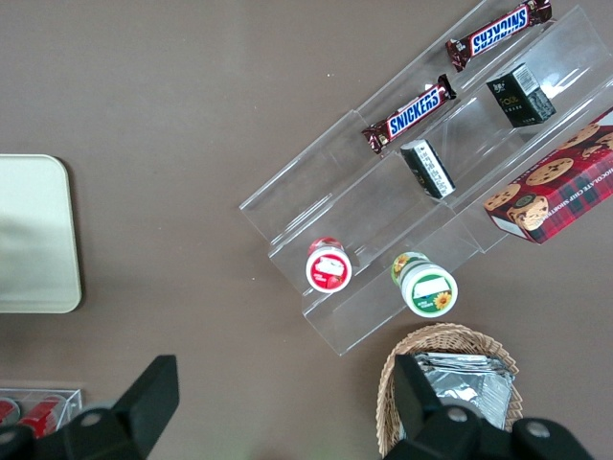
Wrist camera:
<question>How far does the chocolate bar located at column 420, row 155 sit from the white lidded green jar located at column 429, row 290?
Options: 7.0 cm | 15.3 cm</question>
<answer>15.3 cm</answer>
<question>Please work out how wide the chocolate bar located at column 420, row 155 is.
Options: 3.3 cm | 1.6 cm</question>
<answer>3.3 cm</answer>
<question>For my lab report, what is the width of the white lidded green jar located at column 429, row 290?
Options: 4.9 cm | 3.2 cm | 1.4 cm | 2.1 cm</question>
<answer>4.9 cm</answer>
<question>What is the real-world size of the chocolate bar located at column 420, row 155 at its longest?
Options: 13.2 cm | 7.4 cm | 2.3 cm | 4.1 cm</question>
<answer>7.4 cm</answer>
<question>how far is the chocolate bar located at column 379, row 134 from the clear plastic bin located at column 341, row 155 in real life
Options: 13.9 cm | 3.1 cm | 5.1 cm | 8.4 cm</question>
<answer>8.4 cm</answer>
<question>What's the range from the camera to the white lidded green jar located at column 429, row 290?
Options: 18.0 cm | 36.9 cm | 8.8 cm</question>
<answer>36.9 cm</answer>
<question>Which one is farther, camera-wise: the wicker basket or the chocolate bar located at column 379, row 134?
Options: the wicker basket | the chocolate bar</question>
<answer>the wicker basket</answer>
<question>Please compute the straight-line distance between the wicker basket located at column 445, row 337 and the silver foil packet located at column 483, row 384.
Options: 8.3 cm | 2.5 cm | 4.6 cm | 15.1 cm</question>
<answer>8.3 cm</answer>
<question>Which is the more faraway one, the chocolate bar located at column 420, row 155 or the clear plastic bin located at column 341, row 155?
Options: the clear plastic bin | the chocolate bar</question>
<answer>the clear plastic bin</answer>
